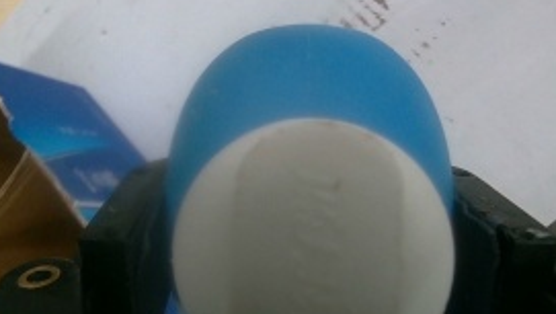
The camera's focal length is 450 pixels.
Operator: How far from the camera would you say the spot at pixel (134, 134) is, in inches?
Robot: 17.2 inches
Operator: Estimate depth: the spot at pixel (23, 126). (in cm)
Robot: 29.0 centimetres
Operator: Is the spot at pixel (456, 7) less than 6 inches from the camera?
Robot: no
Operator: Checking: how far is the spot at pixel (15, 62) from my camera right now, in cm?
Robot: 45.7 centimetres
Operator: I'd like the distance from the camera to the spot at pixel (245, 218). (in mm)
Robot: 69 millimetres
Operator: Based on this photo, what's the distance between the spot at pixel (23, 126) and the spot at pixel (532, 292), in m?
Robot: 0.306 metres
